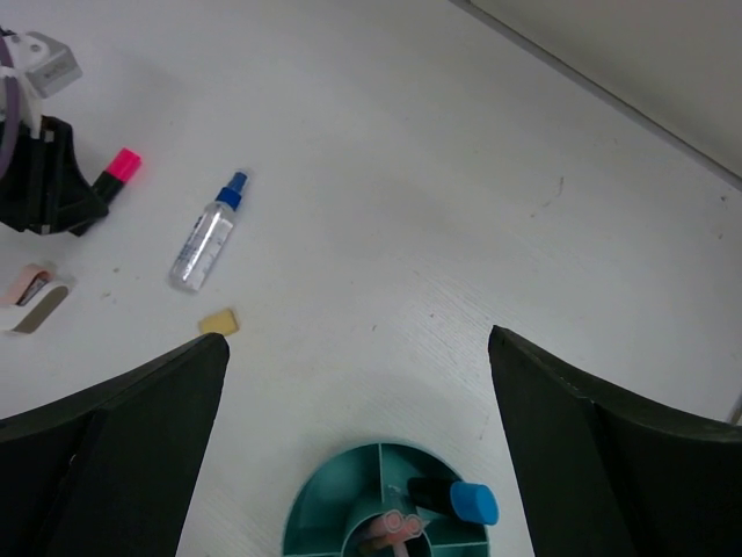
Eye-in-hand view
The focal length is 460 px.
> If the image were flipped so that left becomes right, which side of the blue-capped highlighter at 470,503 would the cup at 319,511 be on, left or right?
right
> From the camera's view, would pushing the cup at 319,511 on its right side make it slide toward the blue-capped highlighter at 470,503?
no
